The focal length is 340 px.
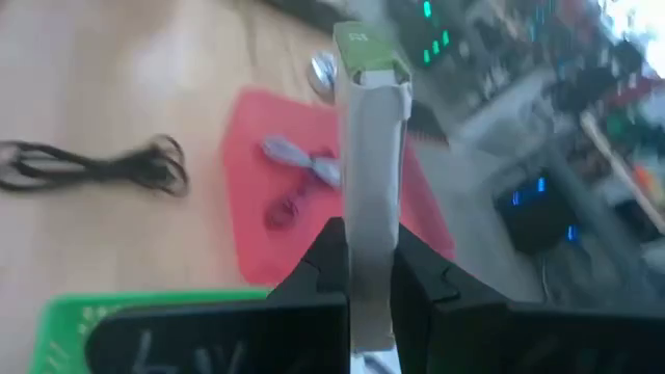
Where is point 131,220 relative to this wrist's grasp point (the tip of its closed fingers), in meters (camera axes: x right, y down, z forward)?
(-0.173, 0.008, 0.161)

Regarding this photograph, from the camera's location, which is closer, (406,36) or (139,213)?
(139,213)

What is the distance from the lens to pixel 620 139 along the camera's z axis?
2.571 m

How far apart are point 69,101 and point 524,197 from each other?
3.128 meters

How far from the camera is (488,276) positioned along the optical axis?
233.1 cm

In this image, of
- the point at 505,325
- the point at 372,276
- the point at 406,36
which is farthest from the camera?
the point at 406,36

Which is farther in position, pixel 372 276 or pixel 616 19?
pixel 616 19

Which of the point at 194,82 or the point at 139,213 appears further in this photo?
the point at 194,82

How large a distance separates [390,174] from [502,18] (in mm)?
3958

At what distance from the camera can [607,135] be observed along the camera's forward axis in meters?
2.641

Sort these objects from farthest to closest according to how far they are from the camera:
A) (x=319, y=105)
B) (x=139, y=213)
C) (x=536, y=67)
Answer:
(x=536, y=67) > (x=319, y=105) > (x=139, y=213)

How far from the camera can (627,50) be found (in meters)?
2.674

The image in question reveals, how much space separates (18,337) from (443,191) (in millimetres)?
2567

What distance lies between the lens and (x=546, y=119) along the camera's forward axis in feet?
9.917

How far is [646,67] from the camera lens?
2578 mm

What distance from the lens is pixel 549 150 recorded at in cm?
295.0

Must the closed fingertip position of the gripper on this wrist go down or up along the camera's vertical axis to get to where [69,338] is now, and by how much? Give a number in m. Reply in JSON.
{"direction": "down", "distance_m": 0.063}

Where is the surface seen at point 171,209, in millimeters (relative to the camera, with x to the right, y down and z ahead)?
(-142, 19, 296)

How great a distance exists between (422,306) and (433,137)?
304.3cm

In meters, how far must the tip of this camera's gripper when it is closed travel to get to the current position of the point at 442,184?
2.629

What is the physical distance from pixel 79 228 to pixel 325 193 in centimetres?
25.2

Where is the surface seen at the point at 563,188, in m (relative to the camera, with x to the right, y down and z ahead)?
(1.789, 0.006, 2.627)

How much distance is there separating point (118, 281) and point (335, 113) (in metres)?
0.280

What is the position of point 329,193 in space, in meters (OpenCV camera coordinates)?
(-0.006, 0.008, 0.430)

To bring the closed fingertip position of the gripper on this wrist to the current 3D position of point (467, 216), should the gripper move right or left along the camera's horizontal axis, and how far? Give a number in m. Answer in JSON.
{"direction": "right", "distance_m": 1.002}

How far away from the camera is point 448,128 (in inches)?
129.03

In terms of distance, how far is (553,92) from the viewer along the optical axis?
3.009m
